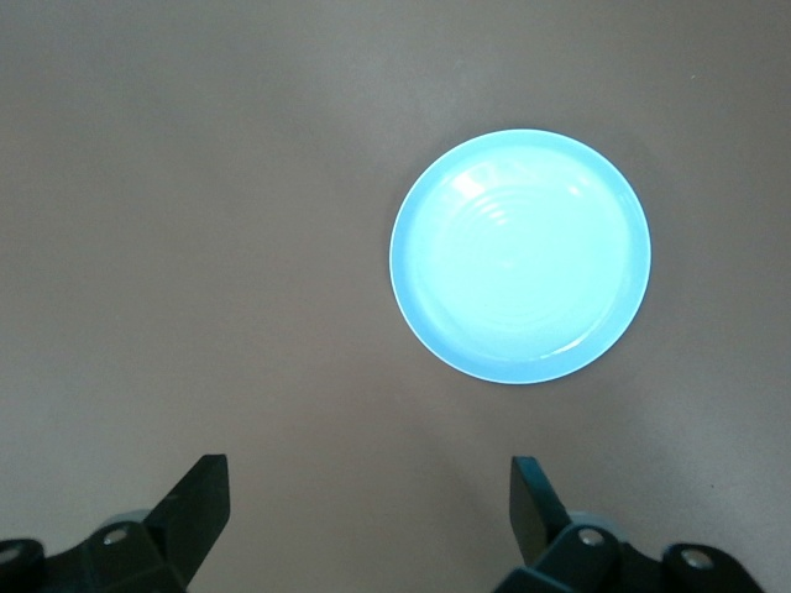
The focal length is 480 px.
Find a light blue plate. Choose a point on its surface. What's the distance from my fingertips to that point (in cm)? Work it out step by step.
Where the fingertips would meet: pixel (369, 482), depth ~ 16.4 cm
Light blue plate: pixel (520, 246), depth ~ 36.1 cm
Ahead = object depth - fingertip depth = 36.1 - 16.4 = 19.7 cm
Right of the fingertips ~ 10.2 cm
Down from the fingertips ~ -10.4 cm
Straight-line distance = sqrt(ahead**2 + right**2 + down**2) = sqrt(19.7**2 + 10.2**2 + (-10.4)**2) = 24.5 cm
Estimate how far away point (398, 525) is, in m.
0.401
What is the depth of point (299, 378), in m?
0.410
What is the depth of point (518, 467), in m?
0.142
